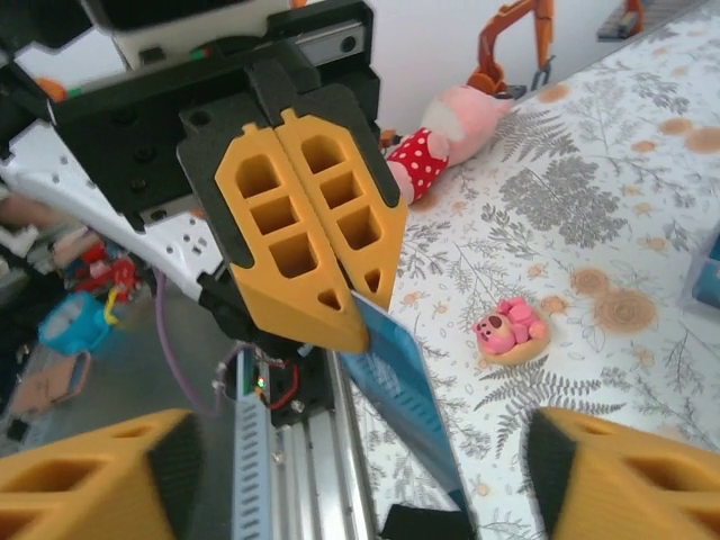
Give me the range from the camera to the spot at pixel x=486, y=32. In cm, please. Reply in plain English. In this image, the depth of the spot at pixel x=486, y=32 is roughly 64.1 centimetres.
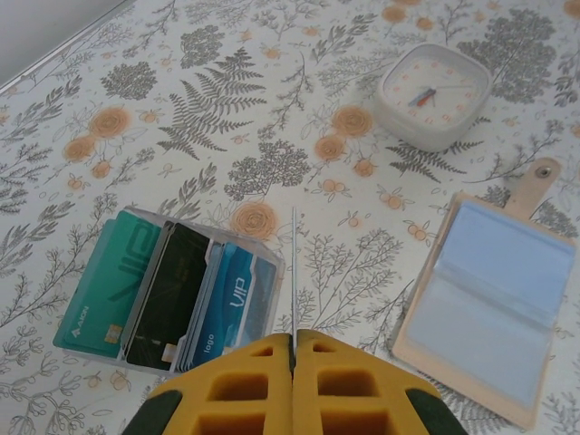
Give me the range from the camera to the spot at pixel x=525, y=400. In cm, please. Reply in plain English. In this image, the depth of the spot at pixel x=525, y=400 is roughly 25.0 centimetres.
